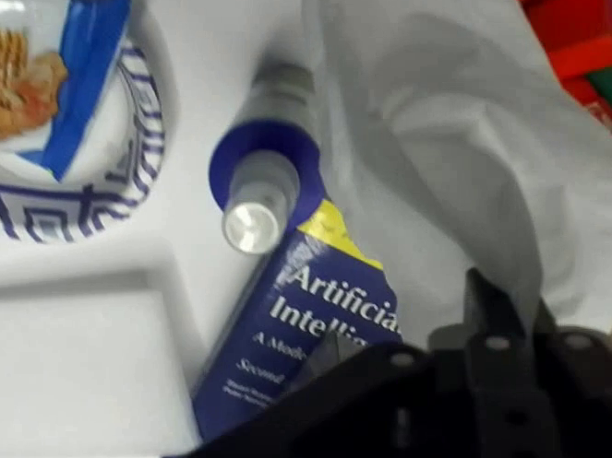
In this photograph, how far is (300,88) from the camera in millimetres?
355

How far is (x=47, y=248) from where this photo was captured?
1.502 feet

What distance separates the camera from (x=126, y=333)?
442 millimetres

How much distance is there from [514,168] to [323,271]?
0.860 feet

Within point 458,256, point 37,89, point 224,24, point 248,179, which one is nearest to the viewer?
point 458,256

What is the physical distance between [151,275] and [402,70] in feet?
1.065

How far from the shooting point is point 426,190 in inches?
6.47

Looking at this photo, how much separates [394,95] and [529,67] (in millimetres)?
36

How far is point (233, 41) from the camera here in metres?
0.400

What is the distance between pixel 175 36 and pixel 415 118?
26.8cm

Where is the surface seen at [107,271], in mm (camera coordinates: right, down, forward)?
(-129, 28, 462)

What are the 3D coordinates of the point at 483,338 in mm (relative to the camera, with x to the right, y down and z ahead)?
(34, 21, 126)

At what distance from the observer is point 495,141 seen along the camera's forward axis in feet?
0.518

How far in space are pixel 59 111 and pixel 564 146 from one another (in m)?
0.305

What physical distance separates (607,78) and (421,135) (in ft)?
0.723

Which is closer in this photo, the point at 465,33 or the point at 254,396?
the point at 465,33

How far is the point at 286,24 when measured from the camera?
1.294ft

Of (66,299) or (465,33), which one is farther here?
(66,299)

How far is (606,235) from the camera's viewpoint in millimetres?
157

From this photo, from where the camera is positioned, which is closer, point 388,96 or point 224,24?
point 388,96

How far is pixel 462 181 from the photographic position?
0.527 ft

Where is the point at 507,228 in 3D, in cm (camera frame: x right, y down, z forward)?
(4.7, 0.0, 15.4)

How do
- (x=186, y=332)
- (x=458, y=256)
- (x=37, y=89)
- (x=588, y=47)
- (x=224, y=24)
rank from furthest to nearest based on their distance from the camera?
(x=186, y=332) → (x=224, y=24) → (x=37, y=89) → (x=588, y=47) → (x=458, y=256)
